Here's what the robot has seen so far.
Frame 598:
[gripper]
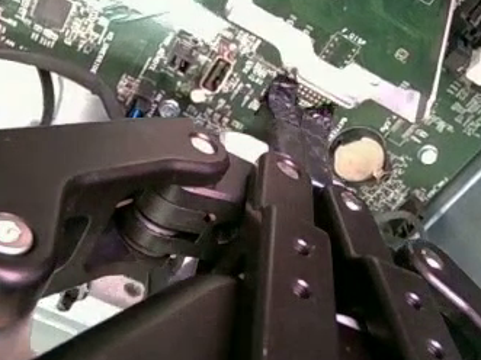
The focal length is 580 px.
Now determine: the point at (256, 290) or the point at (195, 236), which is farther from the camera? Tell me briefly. I'd go with the point at (195, 236).
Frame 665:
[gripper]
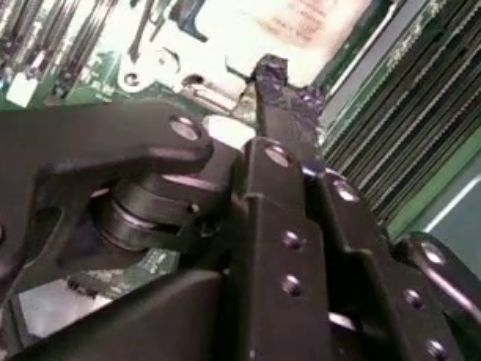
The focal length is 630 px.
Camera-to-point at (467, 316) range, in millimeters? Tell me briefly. The depth is 109 mm.
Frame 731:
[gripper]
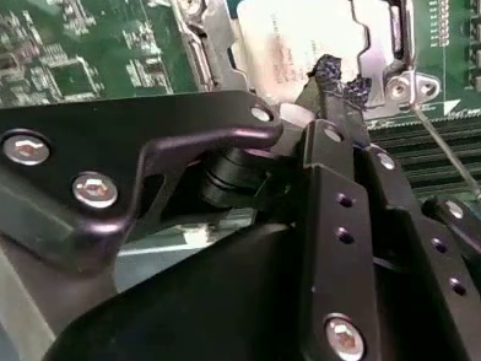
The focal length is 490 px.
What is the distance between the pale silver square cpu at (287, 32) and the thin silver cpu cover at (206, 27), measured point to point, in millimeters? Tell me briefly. Somewhere around 29 mm.
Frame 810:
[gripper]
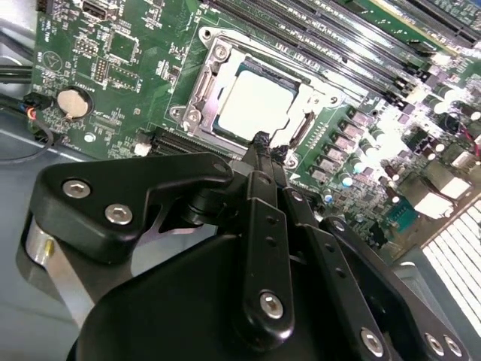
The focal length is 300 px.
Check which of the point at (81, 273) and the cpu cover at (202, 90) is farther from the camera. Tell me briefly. It's the cpu cover at (202, 90).
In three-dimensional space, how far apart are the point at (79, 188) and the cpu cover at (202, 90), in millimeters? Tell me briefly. ~138 mm
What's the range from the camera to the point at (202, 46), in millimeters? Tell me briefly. That's 186 mm.
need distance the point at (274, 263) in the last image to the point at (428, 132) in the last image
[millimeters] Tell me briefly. My estimate is 198 mm.
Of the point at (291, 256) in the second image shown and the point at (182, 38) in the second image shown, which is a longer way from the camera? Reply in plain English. The point at (182, 38) in the second image shown, I'd say.
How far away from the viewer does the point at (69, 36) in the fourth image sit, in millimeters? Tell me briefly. I'd estimate 184 mm.
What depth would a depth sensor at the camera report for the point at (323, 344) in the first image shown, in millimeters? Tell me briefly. Somewhere near 74 mm.
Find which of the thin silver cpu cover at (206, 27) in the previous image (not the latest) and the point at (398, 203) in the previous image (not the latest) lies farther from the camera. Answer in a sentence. The thin silver cpu cover at (206, 27) in the previous image (not the latest) is further.
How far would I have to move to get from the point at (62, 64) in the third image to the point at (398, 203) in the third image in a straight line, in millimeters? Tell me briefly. ~147 mm
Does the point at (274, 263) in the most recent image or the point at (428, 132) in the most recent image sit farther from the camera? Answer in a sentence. The point at (428, 132) in the most recent image is the more distant one.
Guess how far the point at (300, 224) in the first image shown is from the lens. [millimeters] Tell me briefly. The depth is 101 mm.
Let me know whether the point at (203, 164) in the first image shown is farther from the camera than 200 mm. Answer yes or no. No.
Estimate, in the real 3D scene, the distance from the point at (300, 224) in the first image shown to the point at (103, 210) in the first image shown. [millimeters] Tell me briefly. It comes to 34 mm.
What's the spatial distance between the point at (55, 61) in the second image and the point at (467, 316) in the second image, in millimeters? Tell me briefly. Straight line: 145 mm.
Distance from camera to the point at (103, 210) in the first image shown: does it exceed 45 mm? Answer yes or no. Yes.
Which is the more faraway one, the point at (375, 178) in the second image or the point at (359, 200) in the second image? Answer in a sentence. The farther one is the point at (375, 178) in the second image.
